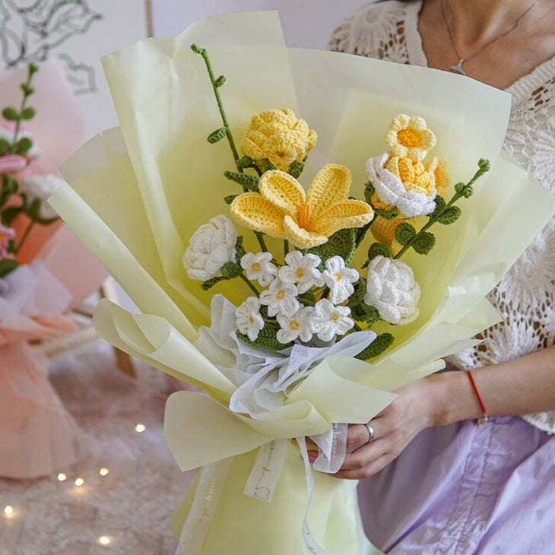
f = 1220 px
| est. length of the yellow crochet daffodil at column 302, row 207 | 123 millimetres |
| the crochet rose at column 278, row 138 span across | 66 millimetres |
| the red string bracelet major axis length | 60 millimetres |
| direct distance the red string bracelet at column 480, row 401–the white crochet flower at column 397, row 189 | 338 millimetres |
